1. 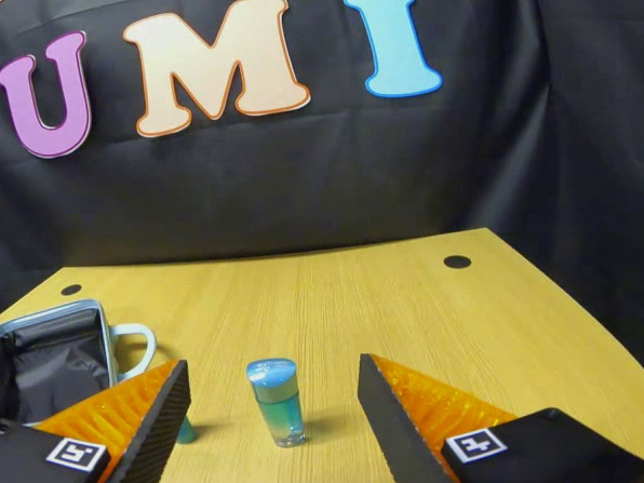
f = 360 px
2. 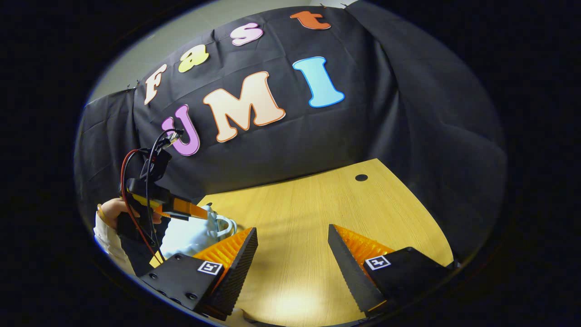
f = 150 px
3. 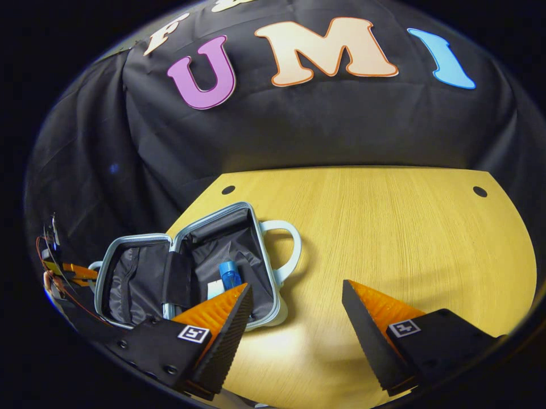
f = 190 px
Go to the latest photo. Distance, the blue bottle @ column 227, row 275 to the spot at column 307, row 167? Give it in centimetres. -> 51.2cm
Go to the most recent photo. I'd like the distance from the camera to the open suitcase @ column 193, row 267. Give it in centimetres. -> 39.7cm
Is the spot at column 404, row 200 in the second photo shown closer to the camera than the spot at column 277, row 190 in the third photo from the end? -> yes
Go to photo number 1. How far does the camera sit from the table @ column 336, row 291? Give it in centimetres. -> 62.7cm
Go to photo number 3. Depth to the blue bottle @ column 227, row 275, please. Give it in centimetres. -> 34.1cm
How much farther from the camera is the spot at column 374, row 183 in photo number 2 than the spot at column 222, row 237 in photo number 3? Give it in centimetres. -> 8.5cm
